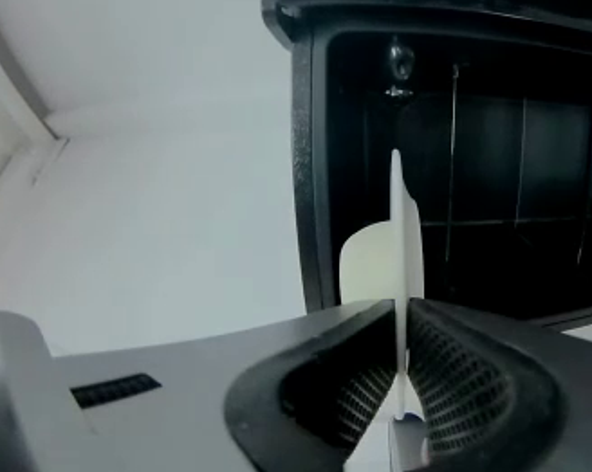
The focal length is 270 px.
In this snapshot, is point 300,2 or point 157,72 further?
point 157,72

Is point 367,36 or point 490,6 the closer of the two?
point 490,6

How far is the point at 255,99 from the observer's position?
0.70 meters

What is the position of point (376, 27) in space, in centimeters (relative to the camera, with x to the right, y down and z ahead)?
(6.0, -18.5, 19.1)

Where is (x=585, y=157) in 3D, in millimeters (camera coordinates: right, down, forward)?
(657, -146, 377)

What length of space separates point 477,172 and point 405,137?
0.18 m

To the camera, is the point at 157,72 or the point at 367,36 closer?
the point at 367,36

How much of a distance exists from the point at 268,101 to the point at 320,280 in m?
0.56

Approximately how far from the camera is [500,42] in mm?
160

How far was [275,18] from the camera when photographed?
18.8 cm

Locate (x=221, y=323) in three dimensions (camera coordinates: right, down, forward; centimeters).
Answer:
(-22.4, 25.7, 86.1)

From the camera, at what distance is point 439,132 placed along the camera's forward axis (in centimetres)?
47.1

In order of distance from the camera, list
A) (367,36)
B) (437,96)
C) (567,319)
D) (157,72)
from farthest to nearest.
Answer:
(157,72)
(437,96)
(567,319)
(367,36)

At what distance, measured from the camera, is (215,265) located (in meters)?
0.86

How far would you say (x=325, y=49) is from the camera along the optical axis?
0.21 meters

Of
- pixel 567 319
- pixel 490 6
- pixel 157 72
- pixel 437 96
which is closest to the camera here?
pixel 490 6

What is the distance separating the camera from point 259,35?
0.63 metres

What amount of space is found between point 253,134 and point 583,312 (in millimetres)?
802

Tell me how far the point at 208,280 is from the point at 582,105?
1.11m

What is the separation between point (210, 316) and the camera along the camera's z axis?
2.845 ft

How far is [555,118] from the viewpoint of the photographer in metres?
0.37

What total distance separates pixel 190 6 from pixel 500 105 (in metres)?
0.91

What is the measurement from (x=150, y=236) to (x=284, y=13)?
0.88 m
